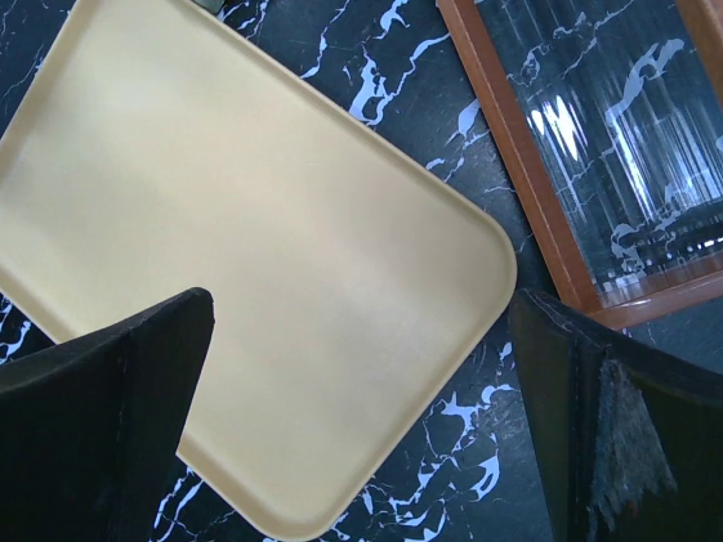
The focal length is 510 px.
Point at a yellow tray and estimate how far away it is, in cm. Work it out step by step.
Location: (164, 164)
Edges: (19, 107), (422, 409)
Apparent size = sqrt((422 - 19)^2 + (409 - 107)^2) = 504 px
Actual size ≈ 30.6 cm
Distance from the camera = focal length * actual size / apparent size = 510 * 30.6 / 504 = 31.0 cm
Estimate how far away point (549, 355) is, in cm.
11.6
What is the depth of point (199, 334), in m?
0.14
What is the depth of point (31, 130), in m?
0.32
